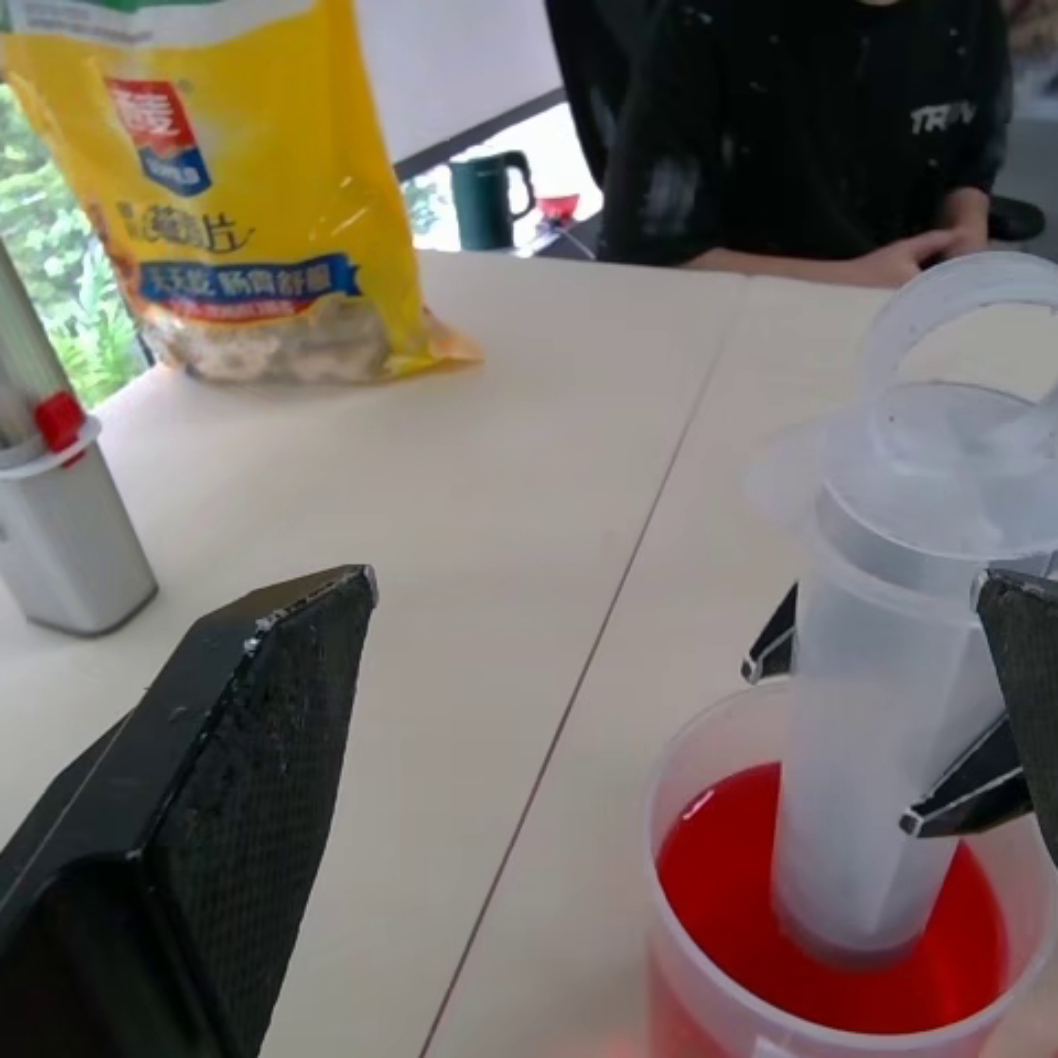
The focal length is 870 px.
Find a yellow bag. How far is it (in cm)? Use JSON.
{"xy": [210, 131], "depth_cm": 43.7}
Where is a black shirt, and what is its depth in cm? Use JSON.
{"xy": [794, 126], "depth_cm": 84.7}
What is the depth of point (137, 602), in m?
0.395
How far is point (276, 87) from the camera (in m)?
0.440
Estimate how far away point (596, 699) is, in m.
0.357
